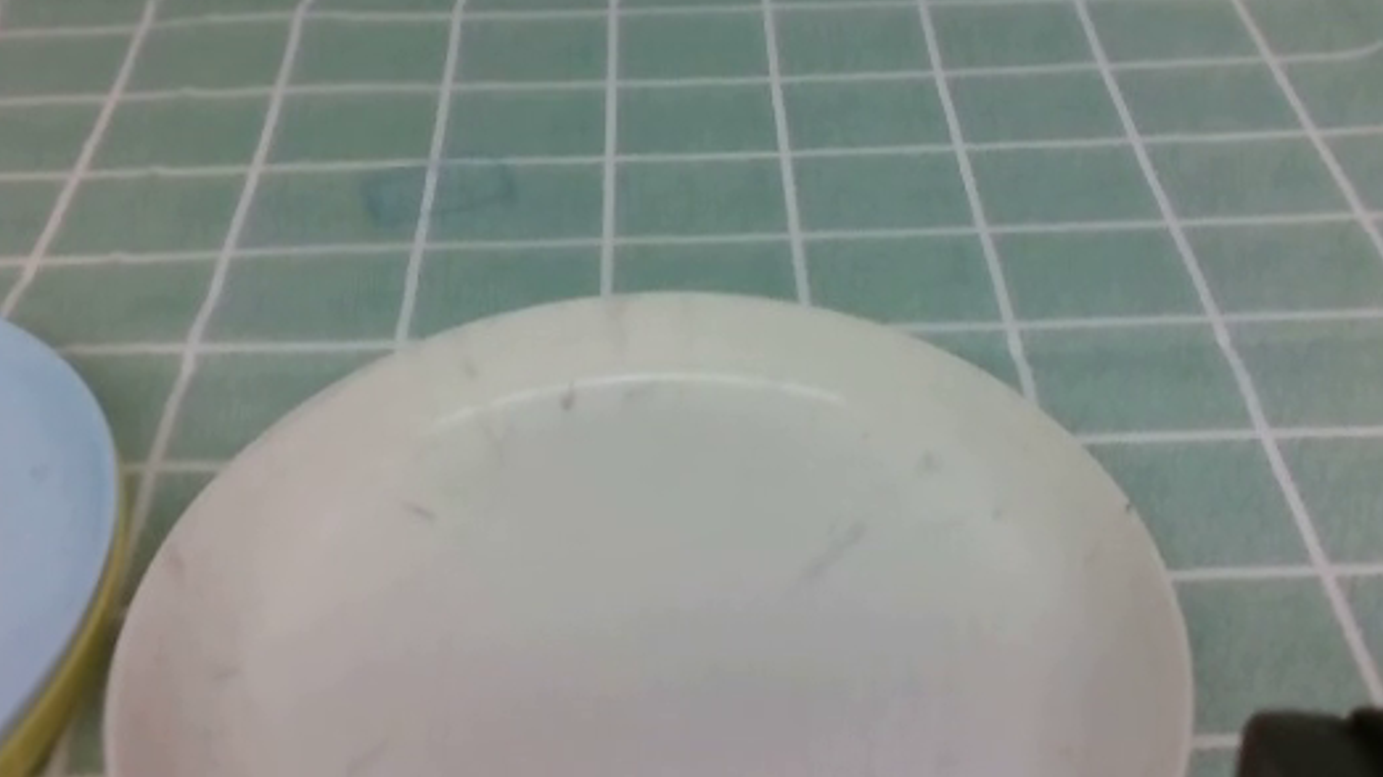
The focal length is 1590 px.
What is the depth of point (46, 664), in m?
0.290
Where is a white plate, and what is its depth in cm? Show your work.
Location: (659, 643)
Edges: (120, 644), (1185, 644)
Apparent size = 1185 − 120 = 1065 px
True size ≈ 19.8 cm
Depth = focal length × true size / apparent size = 1590 × 19.8 / 1065 = 29.6 cm
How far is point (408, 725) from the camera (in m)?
0.303
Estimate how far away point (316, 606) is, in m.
0.324
